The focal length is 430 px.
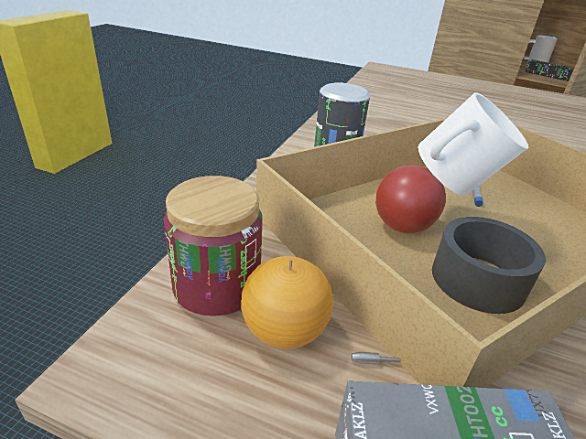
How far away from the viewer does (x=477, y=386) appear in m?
0.323

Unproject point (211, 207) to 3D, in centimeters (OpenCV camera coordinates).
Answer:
(-6.5, -1.0, 34.1)

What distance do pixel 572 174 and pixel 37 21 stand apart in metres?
2.374

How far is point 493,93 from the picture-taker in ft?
3.312

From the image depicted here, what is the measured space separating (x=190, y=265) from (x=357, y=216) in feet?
0.815

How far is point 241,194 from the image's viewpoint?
0.360 m

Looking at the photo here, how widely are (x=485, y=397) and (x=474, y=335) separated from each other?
0.419 feet

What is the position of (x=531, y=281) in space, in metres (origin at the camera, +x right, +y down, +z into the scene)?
(0.218, 0.057, 0.390)

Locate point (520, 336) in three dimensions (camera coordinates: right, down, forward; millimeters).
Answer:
(169, 87, 316)

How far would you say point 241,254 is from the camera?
34.8cm

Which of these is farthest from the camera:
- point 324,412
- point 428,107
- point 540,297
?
point 428,107

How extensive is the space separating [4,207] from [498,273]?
2.357 m

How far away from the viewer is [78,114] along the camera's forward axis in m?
2.438

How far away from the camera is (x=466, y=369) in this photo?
29.3 cm

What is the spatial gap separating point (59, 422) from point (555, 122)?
3.183ft

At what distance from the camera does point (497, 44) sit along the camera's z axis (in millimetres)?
1387

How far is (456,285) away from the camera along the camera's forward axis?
410 millimetres

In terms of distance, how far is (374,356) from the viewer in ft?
1.140

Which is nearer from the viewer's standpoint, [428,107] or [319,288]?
[319,288]

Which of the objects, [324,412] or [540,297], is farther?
[540,297]

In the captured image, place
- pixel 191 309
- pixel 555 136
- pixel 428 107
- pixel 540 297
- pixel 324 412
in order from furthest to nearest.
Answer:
pixel 428 107 → pixel 555 136 → pixel 540 297 → pixel 191 309 → pixel 324 412

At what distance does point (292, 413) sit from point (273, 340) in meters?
0.054
